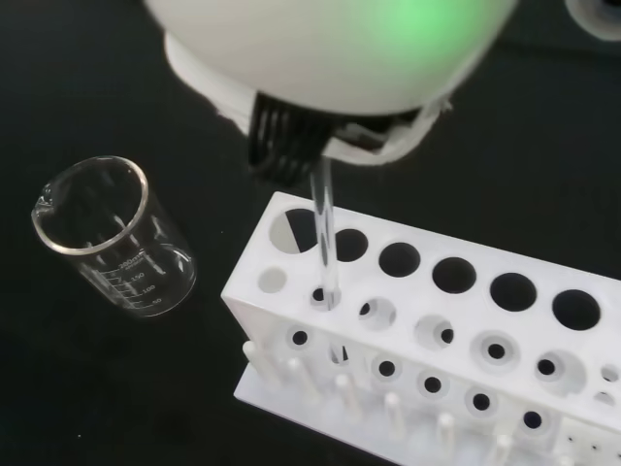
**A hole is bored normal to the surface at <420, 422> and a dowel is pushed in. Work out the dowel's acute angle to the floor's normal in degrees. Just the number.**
1

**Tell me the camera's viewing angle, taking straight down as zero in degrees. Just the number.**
33

